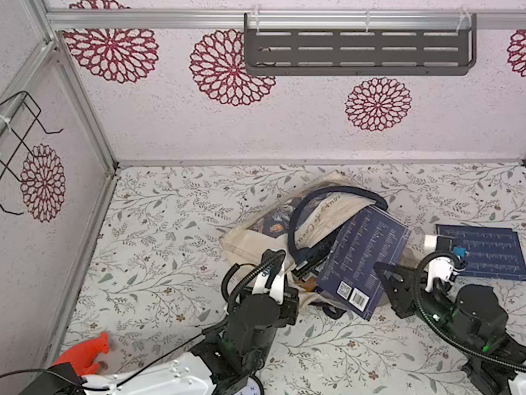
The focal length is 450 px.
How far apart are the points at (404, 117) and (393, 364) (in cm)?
62.6
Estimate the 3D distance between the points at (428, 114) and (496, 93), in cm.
16.9
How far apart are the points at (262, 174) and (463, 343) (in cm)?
71.5
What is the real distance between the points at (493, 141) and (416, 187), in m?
0.269
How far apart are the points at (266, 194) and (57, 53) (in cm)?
57.0
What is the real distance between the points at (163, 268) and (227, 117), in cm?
41.7
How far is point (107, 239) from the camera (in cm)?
109.2
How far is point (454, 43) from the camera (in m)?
0.951
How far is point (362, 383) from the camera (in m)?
0.860
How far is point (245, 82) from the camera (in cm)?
108.9
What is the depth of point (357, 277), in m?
0.806
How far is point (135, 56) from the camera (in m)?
1.028
